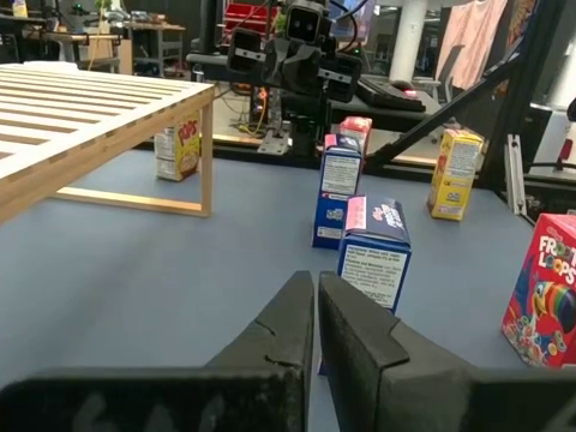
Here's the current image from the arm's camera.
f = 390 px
Input: How far is point 130,121 away from point 223,69? Give it in centimeters. Digits only.
Output: 94.1
Input: Depth estimate for point 130,121, please. Give it in centimeters. Digits only.
Output: 26.2
Input: How far does point 6,261 sit from point 310,199? Give it in centimeters. Digits only.
Output: 39.6
Input: If you measured from the camera, would point 223,69 or point 310,199 be closer?
Output: point 310,199
Input: For this image, determine the depth of point 569,319. Give it in centimeters. Digits only.
Output: 27.9
Input: Point 531,365: more than 64 cm from the lens or not?
Output: no
Input: How far from point 569,319 is point 78,220? Give it in centimeters. Digits only.
Output: 50.6
Input: For point 6,261 and point 78,220, whose distance to the camera is larger?
Output: point 78,220
